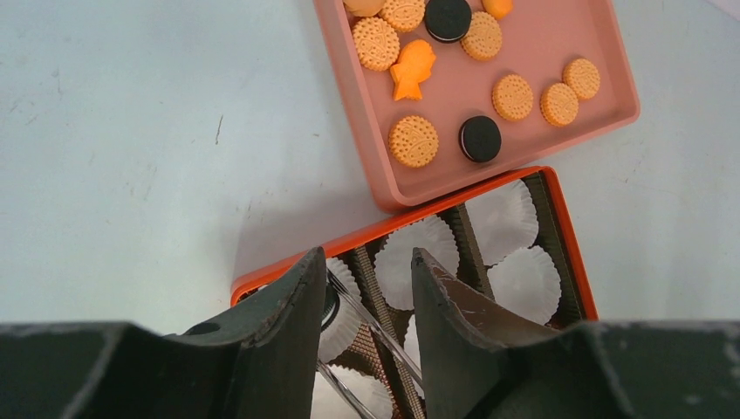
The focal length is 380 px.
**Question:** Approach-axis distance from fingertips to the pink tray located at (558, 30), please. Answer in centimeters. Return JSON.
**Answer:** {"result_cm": 35.2}

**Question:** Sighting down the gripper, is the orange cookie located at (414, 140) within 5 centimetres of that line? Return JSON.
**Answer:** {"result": false}

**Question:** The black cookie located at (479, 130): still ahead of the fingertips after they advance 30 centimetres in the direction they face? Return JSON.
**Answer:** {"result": false}

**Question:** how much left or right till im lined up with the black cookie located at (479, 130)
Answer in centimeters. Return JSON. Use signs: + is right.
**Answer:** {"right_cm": 11.0}

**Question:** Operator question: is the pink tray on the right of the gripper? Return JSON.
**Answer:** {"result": true}

